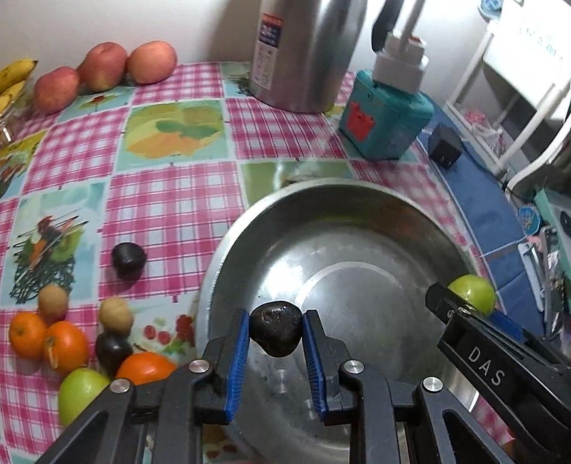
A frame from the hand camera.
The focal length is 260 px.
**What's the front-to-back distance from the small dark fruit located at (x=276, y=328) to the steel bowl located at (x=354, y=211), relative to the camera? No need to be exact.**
About 11 centimetres further away.

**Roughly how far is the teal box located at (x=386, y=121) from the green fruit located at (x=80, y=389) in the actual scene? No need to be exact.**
I get 33 centimetres.

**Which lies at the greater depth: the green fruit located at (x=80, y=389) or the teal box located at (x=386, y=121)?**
The teal box.

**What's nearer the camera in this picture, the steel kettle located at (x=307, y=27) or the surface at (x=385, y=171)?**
Closer: the steel kettle located at (x=307, y=27)

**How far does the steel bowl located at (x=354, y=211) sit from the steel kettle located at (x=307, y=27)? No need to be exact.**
~21 centimetres

